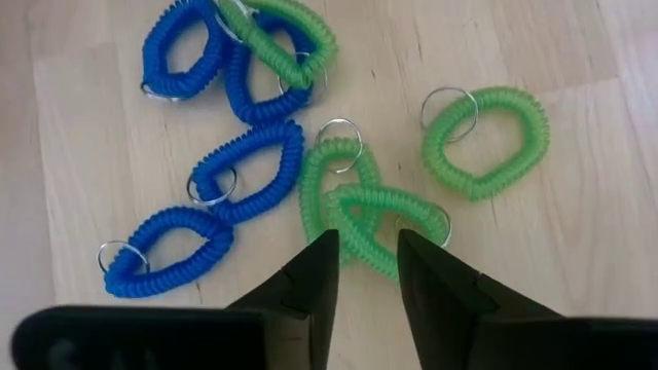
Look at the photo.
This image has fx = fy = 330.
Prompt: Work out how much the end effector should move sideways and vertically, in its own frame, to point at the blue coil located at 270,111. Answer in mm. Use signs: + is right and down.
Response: -39, -36

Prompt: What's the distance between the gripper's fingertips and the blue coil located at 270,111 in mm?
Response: 80

